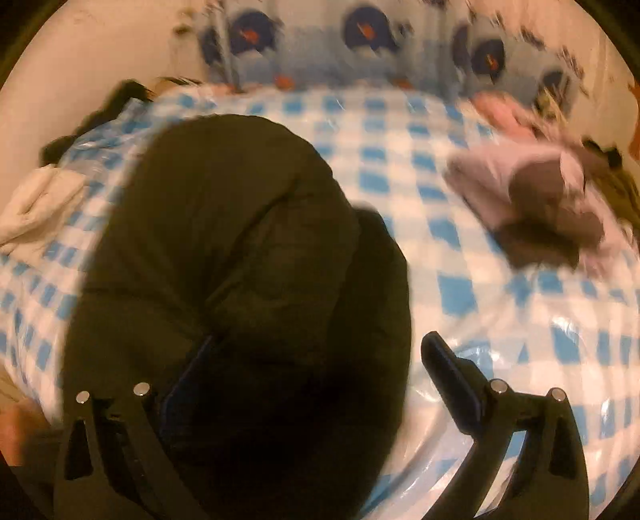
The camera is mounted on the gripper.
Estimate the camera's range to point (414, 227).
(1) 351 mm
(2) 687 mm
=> 1
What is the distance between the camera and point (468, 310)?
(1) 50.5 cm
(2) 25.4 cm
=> 2
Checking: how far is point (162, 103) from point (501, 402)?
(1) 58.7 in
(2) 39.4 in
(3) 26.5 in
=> 2
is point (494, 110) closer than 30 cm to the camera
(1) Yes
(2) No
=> 2
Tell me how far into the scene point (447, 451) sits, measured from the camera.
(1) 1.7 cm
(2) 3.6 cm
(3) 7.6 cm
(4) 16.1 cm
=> 4
